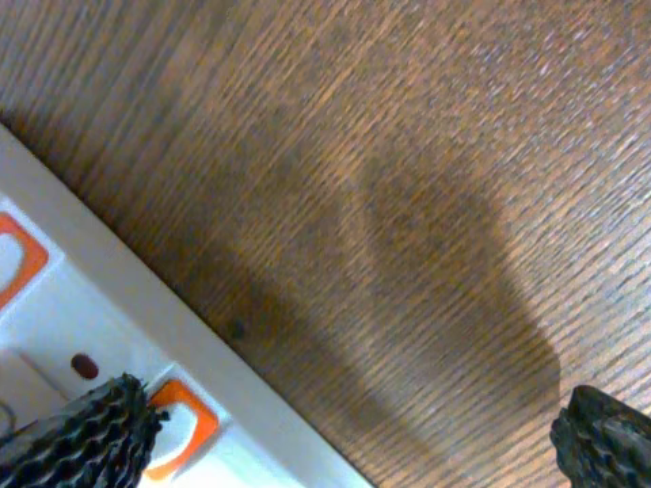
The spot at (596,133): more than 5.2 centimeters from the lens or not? Yep.
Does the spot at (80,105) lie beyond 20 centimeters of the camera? Nope.
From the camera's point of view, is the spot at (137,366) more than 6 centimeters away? Yep.
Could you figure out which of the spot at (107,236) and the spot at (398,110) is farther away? The spot at (107,236).
